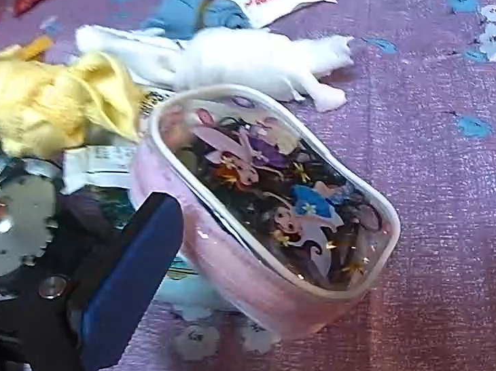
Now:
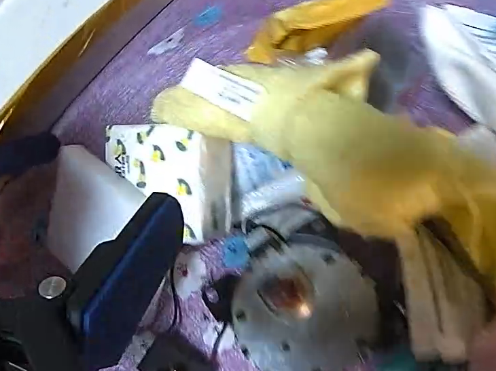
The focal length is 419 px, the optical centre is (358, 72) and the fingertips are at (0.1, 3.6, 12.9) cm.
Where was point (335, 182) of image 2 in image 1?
[7, 120]
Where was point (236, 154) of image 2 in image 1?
out of view
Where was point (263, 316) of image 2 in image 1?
out of view
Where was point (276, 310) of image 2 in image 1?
out of view
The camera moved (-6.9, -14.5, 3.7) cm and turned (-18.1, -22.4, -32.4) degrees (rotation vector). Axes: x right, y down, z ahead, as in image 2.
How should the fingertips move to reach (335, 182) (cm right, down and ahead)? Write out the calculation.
Same point in image 1: (7, 120)
Lens distortion: too large to triangulate
Depth ≈ 13.5 cm
Right of the camera = (x − centre x) × depth ÷ focal length = (335 − 358) × 13.5 ÷ 419 = -0.7 cm
Down from the camera = (y − centre y) × depth ÷ focal length = (182 − 72) × 13.5 ÷ 419 = 3.5 cm
Offset = (right, down, depth) − fingertips = (-0.7, 3.5, 13.5) − (0.1, 3.6, 12.9) = (-0.8, -0.1, 0.6) cm
Between the fingers? maybe
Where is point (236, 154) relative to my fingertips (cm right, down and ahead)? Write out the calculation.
Same point in image 1: out of view, so can't triangulate
Depth ≈ 19.9 cm
Right of the camera ≈ -6.1 cm
Down from the camera ≈ 4.0 cm
Offset = (right, down, depth) − fingertips = (-6.1, 4.0, 19.9) − (0.1, 3.6, 12.9) = (-6.2, 0.4, 7.0) cm
Between the fingers? no
